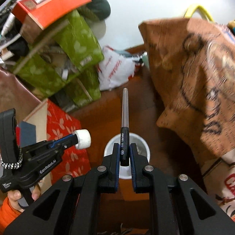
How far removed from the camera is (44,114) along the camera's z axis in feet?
1.52

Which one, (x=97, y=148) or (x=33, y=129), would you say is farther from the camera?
(x=97, y=148)

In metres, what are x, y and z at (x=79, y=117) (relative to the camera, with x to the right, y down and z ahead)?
(-0.289, -0.003, 0.815)

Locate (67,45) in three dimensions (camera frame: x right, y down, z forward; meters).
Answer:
(-0.211, -0.300, 0.361)

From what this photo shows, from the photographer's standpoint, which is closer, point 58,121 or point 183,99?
point 183,99

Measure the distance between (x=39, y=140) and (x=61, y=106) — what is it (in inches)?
17.74

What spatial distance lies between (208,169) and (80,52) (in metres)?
0.60

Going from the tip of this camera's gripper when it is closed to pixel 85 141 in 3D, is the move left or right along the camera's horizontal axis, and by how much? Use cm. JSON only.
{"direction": "left", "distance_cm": 6.8}

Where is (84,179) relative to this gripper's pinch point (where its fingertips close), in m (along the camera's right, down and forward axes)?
(-0.030, 0.004, -0.062)

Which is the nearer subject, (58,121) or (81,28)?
(81,28)

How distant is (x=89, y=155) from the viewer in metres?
0.66

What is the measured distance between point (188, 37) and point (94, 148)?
2.302 feet

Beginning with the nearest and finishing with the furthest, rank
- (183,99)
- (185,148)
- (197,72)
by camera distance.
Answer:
(197,72) → (183,99) → (185,148)

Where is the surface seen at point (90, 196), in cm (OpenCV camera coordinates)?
(-1.6, 4.5, 5.1)

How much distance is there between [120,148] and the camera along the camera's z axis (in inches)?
4.62

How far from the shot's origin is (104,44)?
79.9cm

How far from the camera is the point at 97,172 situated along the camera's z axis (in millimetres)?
72

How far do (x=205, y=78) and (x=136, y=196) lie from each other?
0.60 meters

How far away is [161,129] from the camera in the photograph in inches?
23.27

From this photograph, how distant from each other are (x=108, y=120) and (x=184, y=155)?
1.662 ft

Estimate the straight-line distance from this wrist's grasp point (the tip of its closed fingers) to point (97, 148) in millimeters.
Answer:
574

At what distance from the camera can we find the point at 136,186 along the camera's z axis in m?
0.06

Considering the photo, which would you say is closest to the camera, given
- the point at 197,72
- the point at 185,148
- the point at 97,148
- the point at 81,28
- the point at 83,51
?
the point at 197,72

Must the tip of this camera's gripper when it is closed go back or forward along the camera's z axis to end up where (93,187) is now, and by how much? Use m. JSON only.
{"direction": "back", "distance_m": 0.070}

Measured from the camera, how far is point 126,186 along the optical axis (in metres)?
0.52

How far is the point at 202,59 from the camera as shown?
0.452 ft

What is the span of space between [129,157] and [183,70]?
0.22 meters
